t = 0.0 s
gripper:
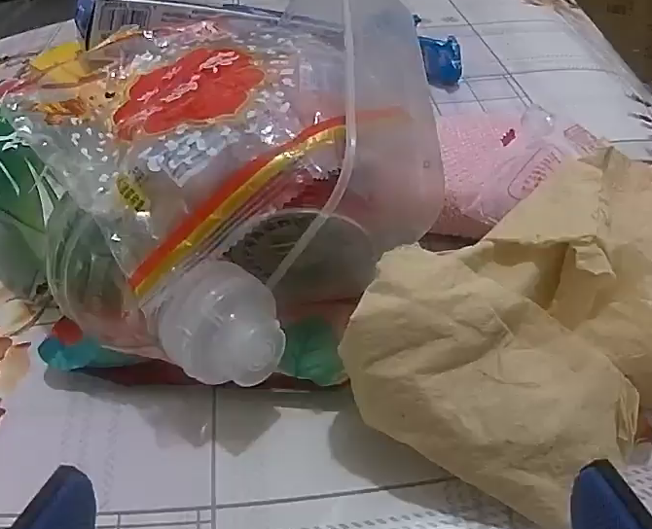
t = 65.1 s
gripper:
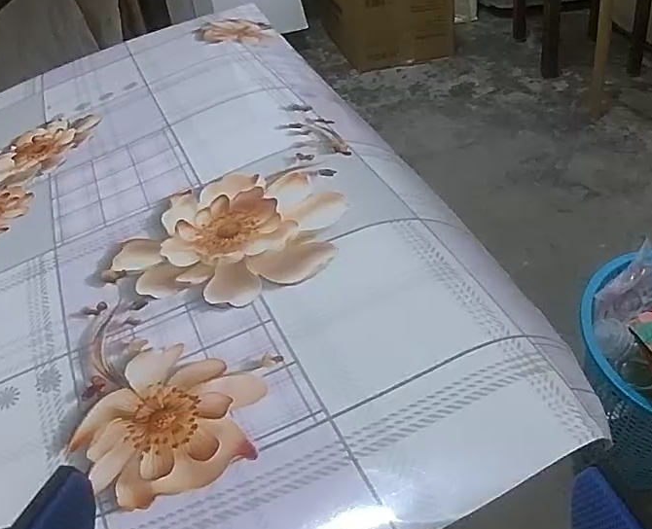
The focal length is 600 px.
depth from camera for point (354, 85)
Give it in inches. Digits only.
60.0
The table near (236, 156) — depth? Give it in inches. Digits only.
15.6
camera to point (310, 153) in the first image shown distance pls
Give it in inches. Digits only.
8.0
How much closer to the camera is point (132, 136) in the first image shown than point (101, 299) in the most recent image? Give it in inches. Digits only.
3.4
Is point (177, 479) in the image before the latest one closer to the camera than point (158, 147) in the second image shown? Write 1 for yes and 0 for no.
1
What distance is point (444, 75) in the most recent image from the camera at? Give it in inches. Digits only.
59.9
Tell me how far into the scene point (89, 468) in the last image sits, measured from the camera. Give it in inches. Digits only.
9.1
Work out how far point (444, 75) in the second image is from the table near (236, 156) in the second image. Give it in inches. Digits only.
49.7
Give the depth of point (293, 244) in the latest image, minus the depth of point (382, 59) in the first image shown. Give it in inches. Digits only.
3.6
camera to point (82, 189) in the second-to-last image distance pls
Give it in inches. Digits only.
8.5
